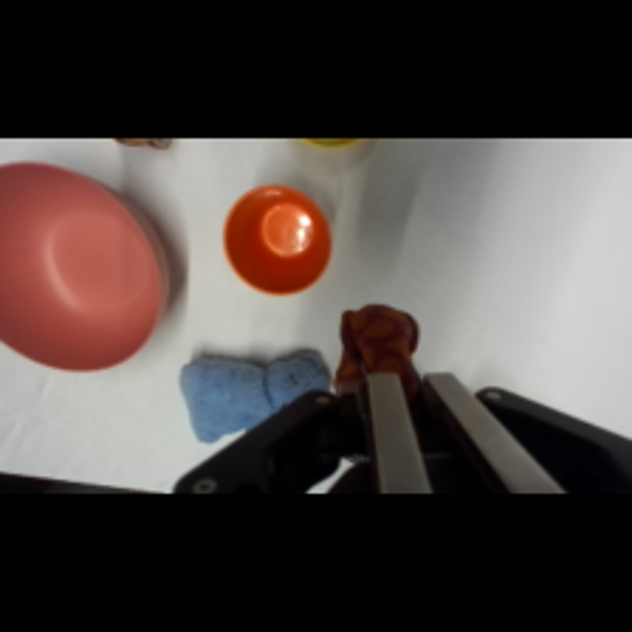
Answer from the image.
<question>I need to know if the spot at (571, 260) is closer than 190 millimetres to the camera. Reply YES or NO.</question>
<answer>NO</answer>
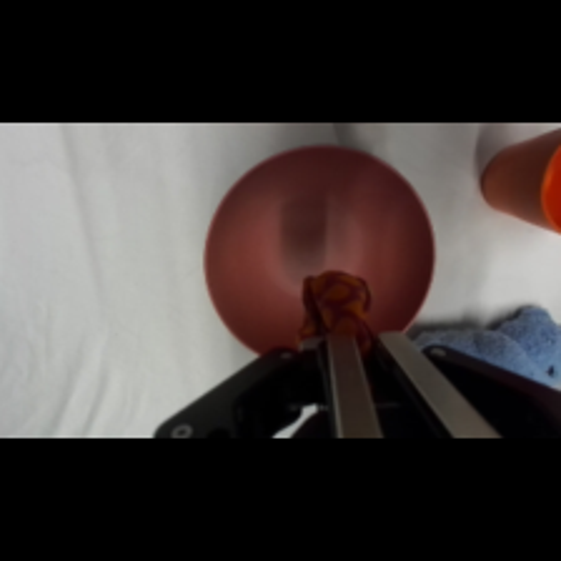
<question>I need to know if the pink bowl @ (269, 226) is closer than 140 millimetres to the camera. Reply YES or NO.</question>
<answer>NO</answer>
